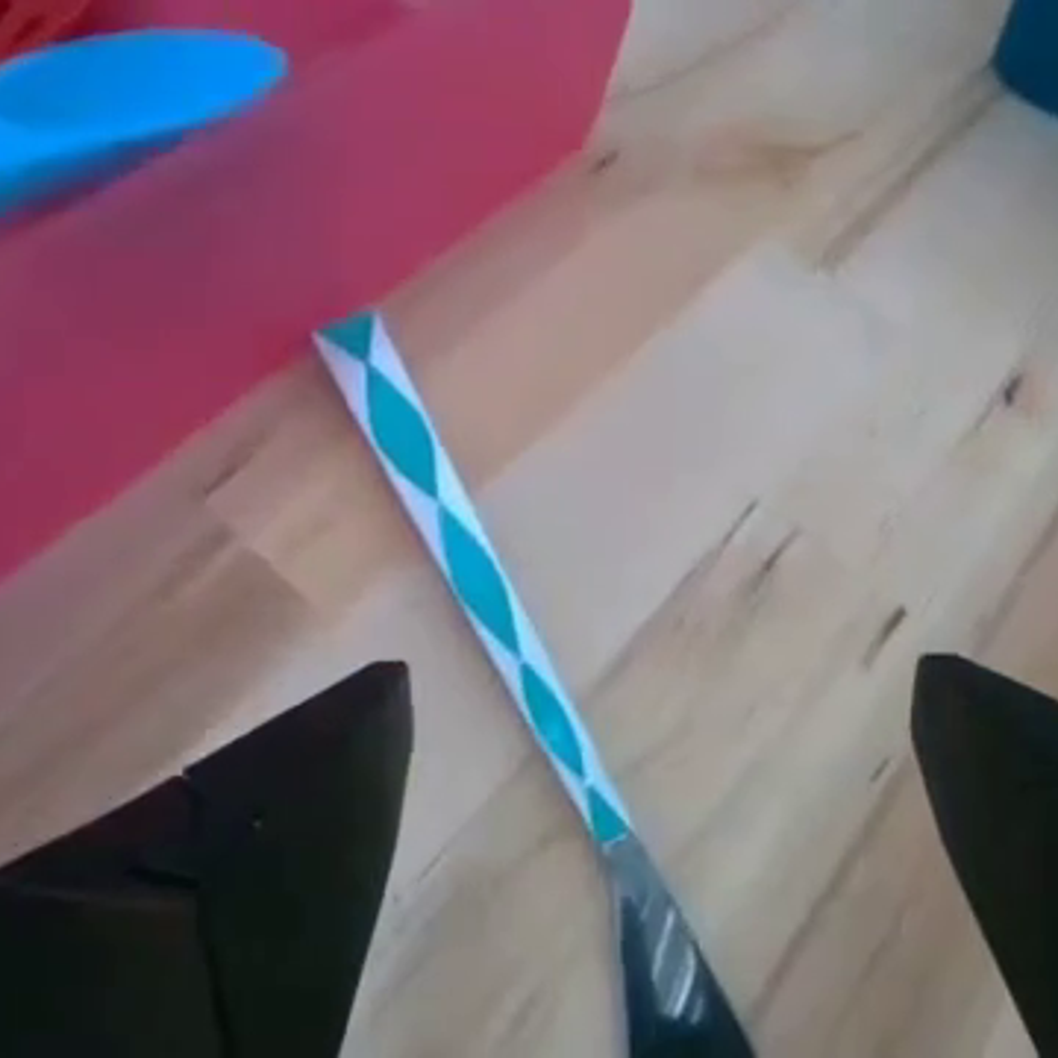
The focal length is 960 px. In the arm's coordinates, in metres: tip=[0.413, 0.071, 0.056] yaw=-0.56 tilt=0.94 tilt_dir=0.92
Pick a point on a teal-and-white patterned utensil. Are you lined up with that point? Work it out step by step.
Teal-and-white patterned utensil: at (474, 574)
Where the gripper would land, going straight down: (607, 843)
Offset right in the image ≈ -0.026 m
Offset up in the image ≈ 0.046 m
Image right, in the arm's axes = (cos(yaw), sin(yaw)) = (cos(-0.56), sin(-0.56)) = (0.847, -0.531)
Image up, in the arm's axes = (-sin(yaw), cos(yaw)) = (0.531, 0.847)
Move = offset right × image right + offset up × image up = -0.026 × (0.847, -0.531) + 0.046 × (0.531, 0.847) = (0.002, 0.053) m
Goal = tip + move = (0.413, 0.071) + (0.002, 0.053) = (0.415, 0.124) m
Distance to move = √(0.002² + 0.053²) = 0.053 m
Lined up (within 0.02 m)? 0.053 ≥ 0.02, so no
